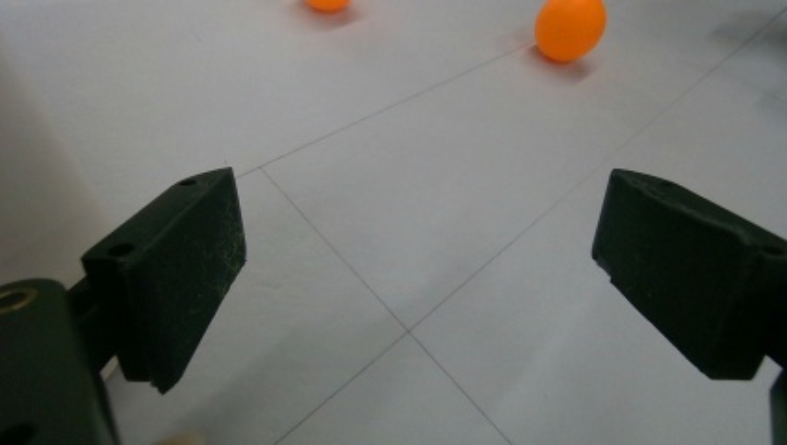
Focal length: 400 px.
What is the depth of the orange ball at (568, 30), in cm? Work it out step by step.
Actual size ≈ 3.8 cm
Edge pixels: (535, 30), (604, 30)
Apparent size = 604 - 535 = 69 px
Distance = focal length * actual size / apparent size = 400 * 3.8 / 69 = 22.0 cm
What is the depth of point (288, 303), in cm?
13.4
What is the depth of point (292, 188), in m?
0.17
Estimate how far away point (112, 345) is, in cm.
6.6
